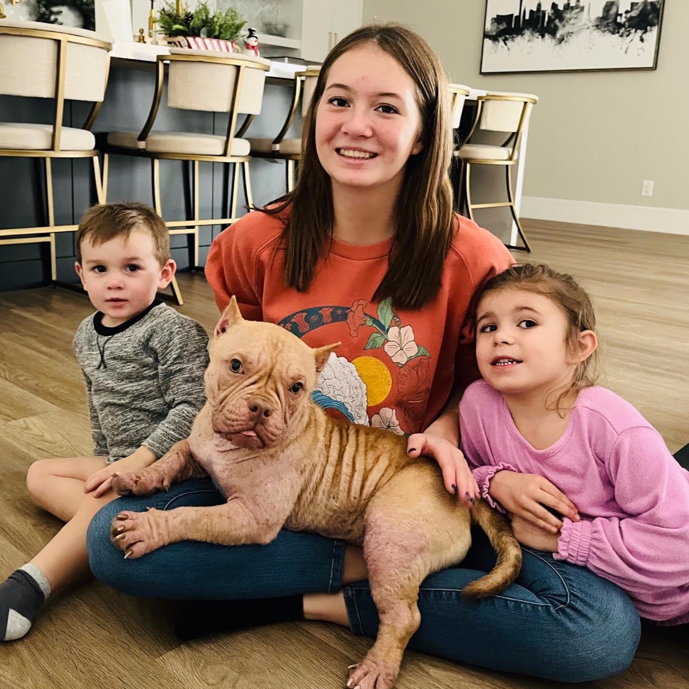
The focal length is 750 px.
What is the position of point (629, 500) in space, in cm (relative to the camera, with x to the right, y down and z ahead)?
(44, 24, 116)

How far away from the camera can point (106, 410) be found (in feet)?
4.86

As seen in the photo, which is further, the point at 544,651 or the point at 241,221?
the point at 241,221

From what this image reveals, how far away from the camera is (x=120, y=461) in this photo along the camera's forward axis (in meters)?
1.33

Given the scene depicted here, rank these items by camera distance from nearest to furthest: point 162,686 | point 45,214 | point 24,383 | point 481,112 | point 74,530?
1. point 162,686
2. point 74,530
3. point 24,383
4. point 45,214
5. point 481,112

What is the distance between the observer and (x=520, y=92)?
24.7ft

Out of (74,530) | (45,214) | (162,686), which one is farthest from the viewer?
(45,214)

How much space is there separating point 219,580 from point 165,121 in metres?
3.23

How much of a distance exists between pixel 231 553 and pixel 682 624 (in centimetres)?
79

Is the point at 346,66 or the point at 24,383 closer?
the point at 346,66

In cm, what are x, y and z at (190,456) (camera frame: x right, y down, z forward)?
(-26, 19, 126)

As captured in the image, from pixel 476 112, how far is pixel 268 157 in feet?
5.23

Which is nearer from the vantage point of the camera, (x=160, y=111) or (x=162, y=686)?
(x=162, y=686)

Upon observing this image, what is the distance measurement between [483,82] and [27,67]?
571cm

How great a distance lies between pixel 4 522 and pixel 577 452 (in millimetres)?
1133

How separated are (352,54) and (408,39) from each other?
10 cm

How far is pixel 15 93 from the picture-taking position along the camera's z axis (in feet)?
9.02

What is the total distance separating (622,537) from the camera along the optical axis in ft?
3.75

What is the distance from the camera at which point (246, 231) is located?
4.78ft

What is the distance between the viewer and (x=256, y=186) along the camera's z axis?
14.5 ft

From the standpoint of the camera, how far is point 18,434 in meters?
1.94

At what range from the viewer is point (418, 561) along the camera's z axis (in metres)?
1.12

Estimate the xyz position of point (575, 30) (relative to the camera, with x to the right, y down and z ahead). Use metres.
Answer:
(2.11, -2.87, 6.82)
